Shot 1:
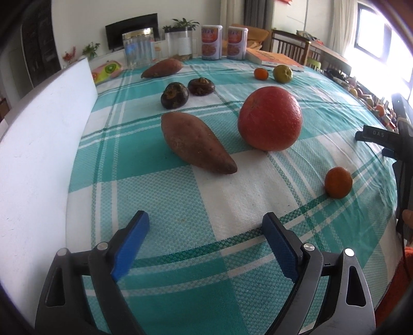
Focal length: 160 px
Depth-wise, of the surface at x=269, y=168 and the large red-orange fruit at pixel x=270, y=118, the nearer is the large red-orange fruit at pixel x=270, y=118.
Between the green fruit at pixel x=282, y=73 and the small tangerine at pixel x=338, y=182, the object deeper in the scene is the green fruit.
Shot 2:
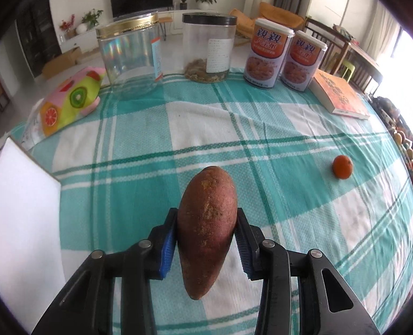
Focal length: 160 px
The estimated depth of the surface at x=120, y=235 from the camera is 14.4cm.
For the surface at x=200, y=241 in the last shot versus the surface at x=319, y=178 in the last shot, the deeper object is the surface at x=319, y=178 in the last shot.
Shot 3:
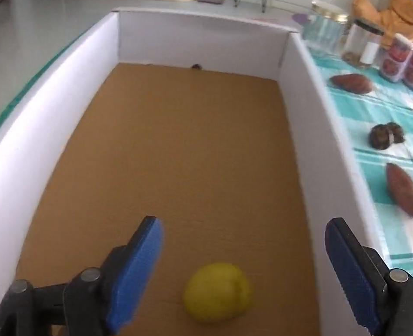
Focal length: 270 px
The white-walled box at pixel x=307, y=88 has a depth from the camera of 29.7cm.
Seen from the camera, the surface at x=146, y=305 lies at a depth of 20.4cm.
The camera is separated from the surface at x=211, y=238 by 25.2cm.
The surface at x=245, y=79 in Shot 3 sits 43.3cm from the camera.
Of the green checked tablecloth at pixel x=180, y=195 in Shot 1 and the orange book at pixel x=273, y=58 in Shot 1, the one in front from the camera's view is the green checked tablecloth.
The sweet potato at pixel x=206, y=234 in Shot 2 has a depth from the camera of 8.9cm.
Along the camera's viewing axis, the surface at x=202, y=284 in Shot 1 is 8.6cm out.
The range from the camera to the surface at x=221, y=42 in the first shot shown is 36.3cm.
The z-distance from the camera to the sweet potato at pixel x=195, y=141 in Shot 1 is 12.8cm.
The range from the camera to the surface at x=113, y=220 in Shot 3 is 25.2cm.
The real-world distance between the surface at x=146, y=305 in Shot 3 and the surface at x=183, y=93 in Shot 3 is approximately 29.5cm.
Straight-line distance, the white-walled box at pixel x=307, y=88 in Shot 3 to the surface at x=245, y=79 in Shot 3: 15.6cm.
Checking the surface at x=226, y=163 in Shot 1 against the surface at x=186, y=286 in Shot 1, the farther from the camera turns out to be the surface at x=226, y=163 in Shot 1.
